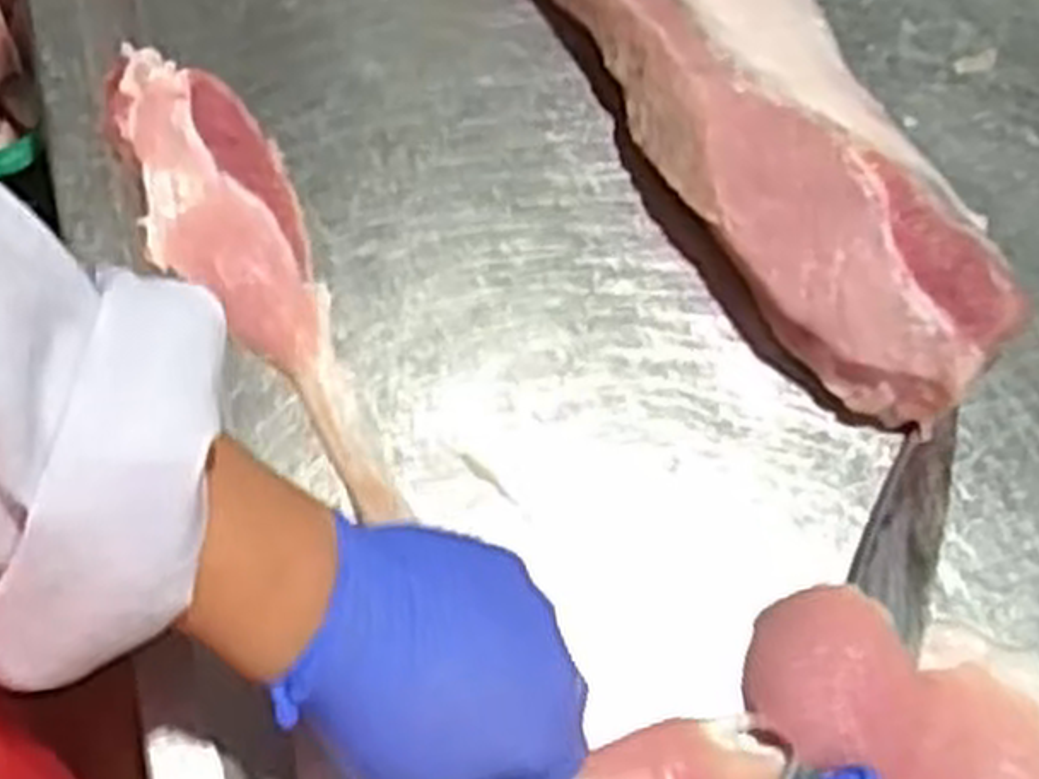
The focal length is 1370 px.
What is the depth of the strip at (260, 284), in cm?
59.5
